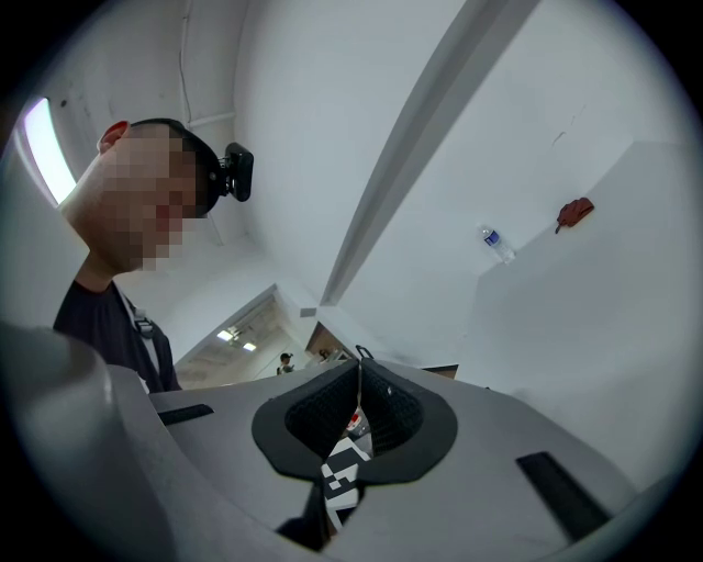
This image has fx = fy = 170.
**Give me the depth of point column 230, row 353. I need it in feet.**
12.5 feet

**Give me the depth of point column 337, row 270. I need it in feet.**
4.1 feet

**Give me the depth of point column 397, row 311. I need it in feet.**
4.0 feet

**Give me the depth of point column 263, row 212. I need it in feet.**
4.3 feet

